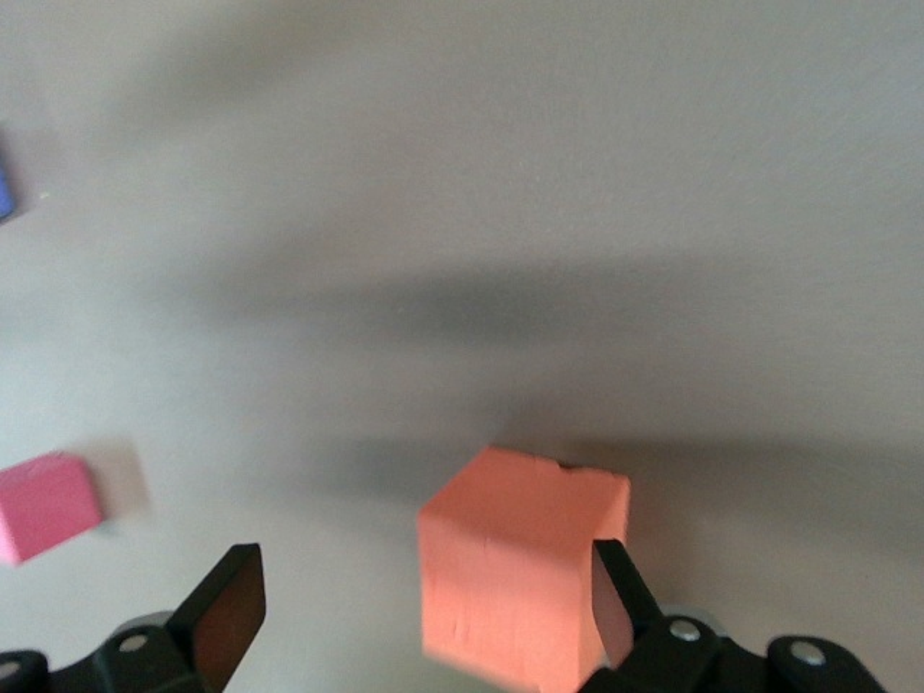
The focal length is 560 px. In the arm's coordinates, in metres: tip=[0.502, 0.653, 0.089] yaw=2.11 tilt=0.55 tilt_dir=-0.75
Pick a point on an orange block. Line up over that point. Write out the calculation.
Orange block: pixel (508, 530)
Going straight down, the gripper lands at: (544, 441)
Offset right in the image ≈ 0.011 m, ignoring height (the point only appears left of the landing spot because of the viewpoint)
Offset up in the image ≈ -0.008 m
Image right, in the arm's axes = (cos(yaw), sin(yaw)) = (cos(2.11), sin(2.11)) = (-0.513, 0.858)
Image up, in the arm's axes = (-sin(yaw), cos(yaw)) = (-0.858, -0.513)
Move = offset right × image right + offset up × image up = 0.011 × (-0.513, 0.858) + (-0.008) × (-0.858, -0.513) = (0.001, 0.014) m
New position = tip + move = (0.502, 0.653) + (0.001, 0.014) = (0.503, 0.667) m
Length of the move = √(0.001² + 0.014²) = 0.014 m
Lined up to begin with (within 0.02 m)? 0.014 < 0.02, so yes
